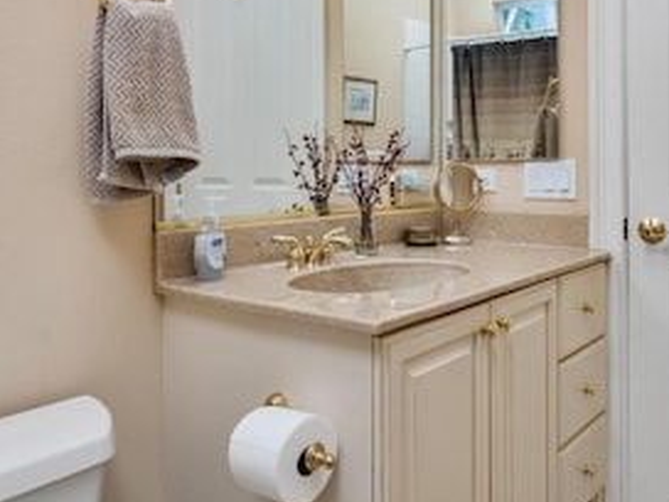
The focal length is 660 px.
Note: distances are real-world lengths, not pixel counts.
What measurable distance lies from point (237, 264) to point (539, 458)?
0.78 meters

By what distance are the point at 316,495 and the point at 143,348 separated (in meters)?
0.47

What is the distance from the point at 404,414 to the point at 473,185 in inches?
42.4

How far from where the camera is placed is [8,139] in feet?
3.66

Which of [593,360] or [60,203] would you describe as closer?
[60,203]

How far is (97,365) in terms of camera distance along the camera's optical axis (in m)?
1.27

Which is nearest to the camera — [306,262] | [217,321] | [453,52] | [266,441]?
[266,441]

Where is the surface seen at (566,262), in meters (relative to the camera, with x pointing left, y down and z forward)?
(-0.56, 0.02, 1.56)

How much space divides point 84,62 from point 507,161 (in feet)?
4.06

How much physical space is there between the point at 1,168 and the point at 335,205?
2.80 feet

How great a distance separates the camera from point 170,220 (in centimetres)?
137

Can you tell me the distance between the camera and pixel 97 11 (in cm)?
120

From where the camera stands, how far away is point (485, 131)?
6.56 feet

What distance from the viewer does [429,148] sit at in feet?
6.77

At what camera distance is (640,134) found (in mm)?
1632

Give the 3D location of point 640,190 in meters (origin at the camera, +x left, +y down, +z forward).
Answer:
(-0.80, -0.16, 1.65)

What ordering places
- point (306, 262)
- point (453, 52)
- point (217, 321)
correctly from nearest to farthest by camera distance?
point (217, 321), point (306, 262), point (453, 52)

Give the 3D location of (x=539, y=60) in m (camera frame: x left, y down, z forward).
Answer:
(-0.61, -0.57, 1.86)

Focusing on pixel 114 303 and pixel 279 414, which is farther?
pixel 114 303

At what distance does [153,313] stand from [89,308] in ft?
0.45

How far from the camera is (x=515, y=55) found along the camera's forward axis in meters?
1.91

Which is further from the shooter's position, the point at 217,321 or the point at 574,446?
the point at 574,446

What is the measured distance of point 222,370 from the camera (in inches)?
49.8
